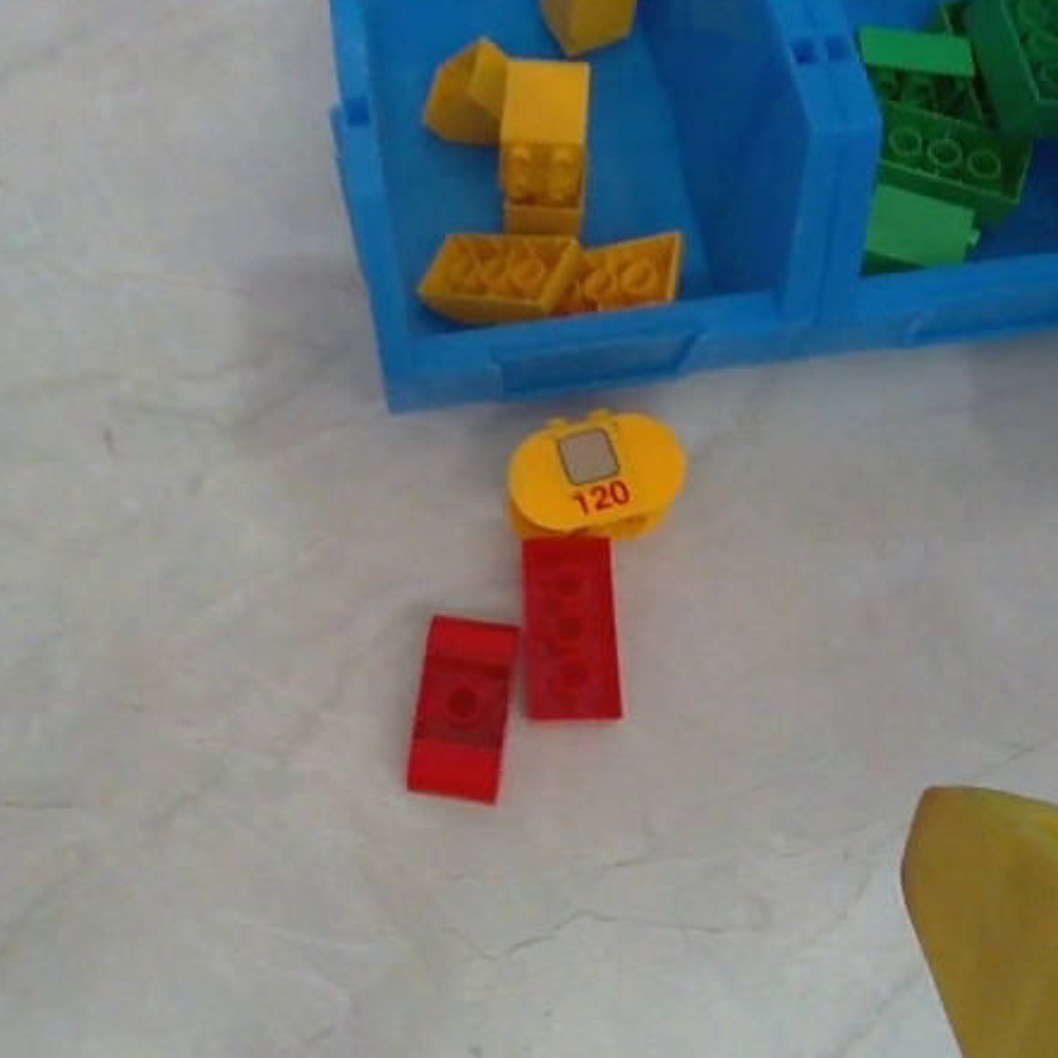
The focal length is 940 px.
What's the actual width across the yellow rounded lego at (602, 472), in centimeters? I'd put it at 6.2 cm.
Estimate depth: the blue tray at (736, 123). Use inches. The blue tray at (736, 123) sits about 13.6 in away.
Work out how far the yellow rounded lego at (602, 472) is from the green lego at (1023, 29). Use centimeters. roughly 25.4 cm
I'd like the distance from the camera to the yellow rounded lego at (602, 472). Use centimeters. Around 33.5 cm.
